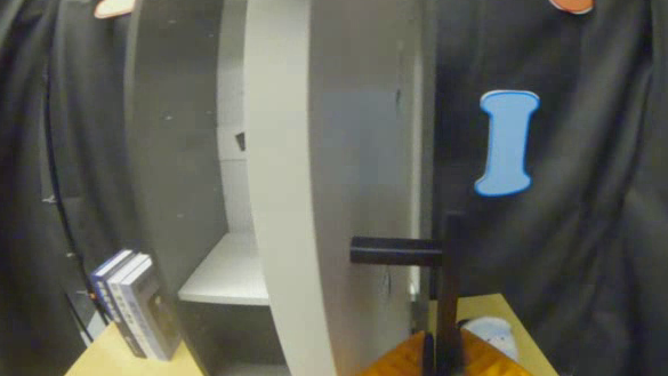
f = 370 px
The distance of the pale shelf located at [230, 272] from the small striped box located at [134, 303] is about 313 millimeters.
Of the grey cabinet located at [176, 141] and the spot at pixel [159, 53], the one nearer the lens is the spot at pixel [159, 53].
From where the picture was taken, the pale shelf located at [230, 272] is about 578 millimeters away.
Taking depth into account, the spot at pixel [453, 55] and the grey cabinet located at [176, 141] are 629 millimeters apart.
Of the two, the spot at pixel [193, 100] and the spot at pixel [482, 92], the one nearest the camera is the spot at pixel [193, 100].
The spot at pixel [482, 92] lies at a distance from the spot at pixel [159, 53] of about 703 millimeters.
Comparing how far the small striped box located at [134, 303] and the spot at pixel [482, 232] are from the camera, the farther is the spot at pixel [482, 232].
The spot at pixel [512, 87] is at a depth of 800 millimeters.
